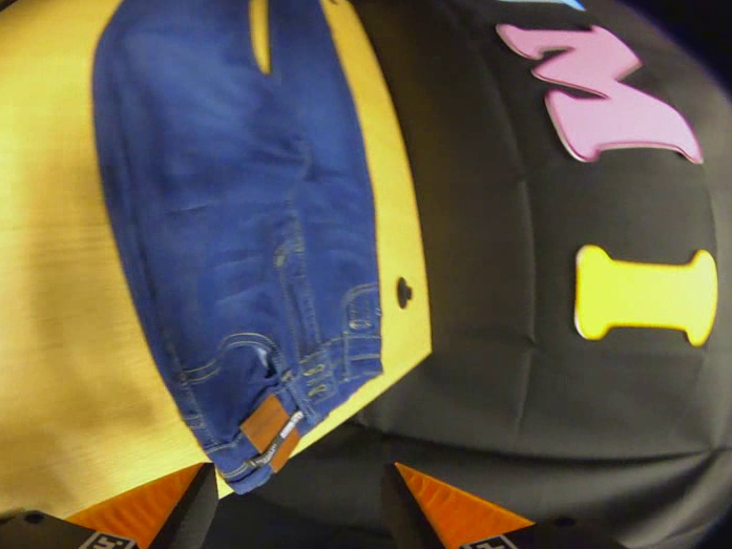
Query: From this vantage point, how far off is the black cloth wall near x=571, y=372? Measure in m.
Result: The camera is 0.471 metres from the black cloth wall near x=571, y=372.
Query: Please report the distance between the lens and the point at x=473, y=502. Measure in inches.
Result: Estimated at 3.4 inches.
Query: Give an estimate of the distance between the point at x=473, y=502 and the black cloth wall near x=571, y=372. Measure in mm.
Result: 506 millimetres
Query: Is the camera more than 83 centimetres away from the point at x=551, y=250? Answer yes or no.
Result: No
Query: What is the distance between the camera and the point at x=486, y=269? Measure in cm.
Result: Looks like 54.4 centimetres.
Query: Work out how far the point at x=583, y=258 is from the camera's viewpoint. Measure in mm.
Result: Approximately 443 millimetres.
